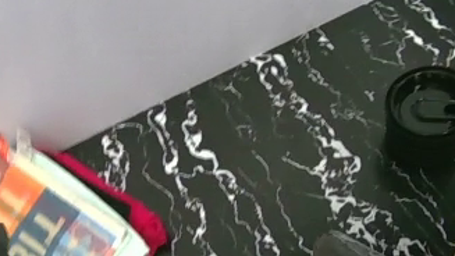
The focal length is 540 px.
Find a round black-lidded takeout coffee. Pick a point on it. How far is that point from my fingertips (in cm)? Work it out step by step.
Where the fingertips would meet: pixel (160, 242), depth ≈ 14.9 cm
Round black-lidded takeout coffee: pixel (430, 100), depth ≈ 58.1 cm
Ahead = object depth - fingertip depth = 58.1 - 14.9 = 43.2 cm
Right of the fingertips ≈ 28.5 cm
Down from the fingertips ≈ -9.6 cm
Straight-line distance = √(ahead² + right² + down²) = √(43.2² + 28.5² + (-9.6)²) = 52.6 cm
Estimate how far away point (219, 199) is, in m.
0.663
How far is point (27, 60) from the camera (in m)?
0.598
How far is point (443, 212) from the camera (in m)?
0.587
